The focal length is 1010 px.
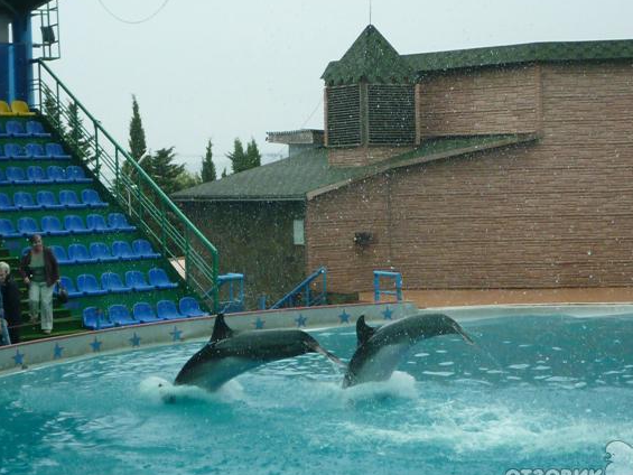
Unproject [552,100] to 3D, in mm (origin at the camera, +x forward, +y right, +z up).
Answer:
(25717, 6023, 3497)

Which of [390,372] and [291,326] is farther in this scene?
[291,326]

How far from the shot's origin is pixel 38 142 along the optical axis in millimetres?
23023

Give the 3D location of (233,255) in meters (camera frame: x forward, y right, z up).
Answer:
(27.54, -2.26, -0.50)

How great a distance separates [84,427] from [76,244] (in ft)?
26.4

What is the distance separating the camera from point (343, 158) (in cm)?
2783

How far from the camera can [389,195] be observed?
26067mm

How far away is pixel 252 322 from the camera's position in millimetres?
18184

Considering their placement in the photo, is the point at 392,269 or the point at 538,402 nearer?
the point at 538,402

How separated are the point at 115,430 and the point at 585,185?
17370mm

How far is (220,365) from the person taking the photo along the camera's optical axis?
12.2m

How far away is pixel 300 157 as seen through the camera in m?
31.0

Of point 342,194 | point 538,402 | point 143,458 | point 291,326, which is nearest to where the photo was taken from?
point 143,458

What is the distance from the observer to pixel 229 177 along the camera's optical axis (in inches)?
1189

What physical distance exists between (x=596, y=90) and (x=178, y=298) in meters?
12.6

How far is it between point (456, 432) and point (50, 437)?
4.46m

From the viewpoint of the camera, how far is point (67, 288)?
1838cm

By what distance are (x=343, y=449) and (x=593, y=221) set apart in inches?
672

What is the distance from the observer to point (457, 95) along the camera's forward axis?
2703 cm

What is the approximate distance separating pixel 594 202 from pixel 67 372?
51.0 feet

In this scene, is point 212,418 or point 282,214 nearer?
point 212,418

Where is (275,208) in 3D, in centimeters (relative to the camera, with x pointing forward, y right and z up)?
(2609, -107, 74)

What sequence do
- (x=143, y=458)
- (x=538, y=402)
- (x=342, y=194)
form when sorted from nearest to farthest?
(x=143, y=458), (x=538, y=402), (x=342, y=194)
